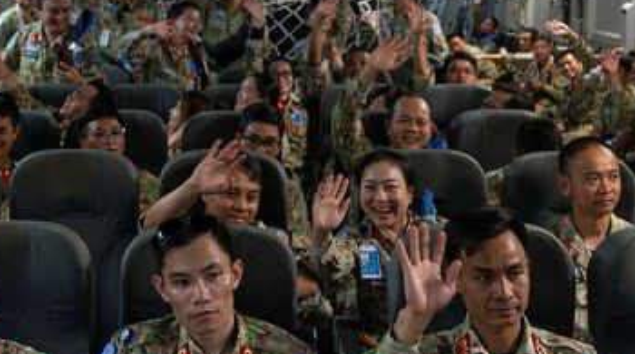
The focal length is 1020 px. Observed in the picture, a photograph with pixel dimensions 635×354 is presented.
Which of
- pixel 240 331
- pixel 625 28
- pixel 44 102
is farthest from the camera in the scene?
pixel 625 28

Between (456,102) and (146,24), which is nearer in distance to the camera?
(456,102)

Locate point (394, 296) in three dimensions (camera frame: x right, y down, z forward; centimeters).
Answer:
(25, 39, 335)

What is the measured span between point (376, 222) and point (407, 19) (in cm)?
437

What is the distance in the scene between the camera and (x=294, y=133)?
7146mm

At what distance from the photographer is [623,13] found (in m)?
11.8

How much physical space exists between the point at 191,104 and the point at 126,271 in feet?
12.2

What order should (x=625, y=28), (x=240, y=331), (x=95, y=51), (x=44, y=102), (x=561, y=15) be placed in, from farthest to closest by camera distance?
(x=561, y=15) → (x=625, y=28) → (x=95, y=51) → (x=44, y=102) → (x=240, y=331)

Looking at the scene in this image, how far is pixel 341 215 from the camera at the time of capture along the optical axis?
168 inches

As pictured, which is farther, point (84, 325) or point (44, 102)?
point (44, 102)

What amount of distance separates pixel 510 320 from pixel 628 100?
616 cm

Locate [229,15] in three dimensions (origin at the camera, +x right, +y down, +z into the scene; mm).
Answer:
(-886, -1619, 10263)

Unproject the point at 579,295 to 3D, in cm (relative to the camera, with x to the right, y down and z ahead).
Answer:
(110, 50, 431)

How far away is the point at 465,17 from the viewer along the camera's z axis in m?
19.1

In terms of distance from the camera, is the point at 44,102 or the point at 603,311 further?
the point at 44,102

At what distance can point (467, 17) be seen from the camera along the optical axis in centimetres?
1891

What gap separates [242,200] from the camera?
13.8 ft

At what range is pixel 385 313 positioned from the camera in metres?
4.25

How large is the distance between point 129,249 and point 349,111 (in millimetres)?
3166

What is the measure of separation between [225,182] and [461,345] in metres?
1.38

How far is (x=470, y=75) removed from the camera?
897 centimetres

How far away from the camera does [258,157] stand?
4.69 metres

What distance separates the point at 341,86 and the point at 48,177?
3.33 m
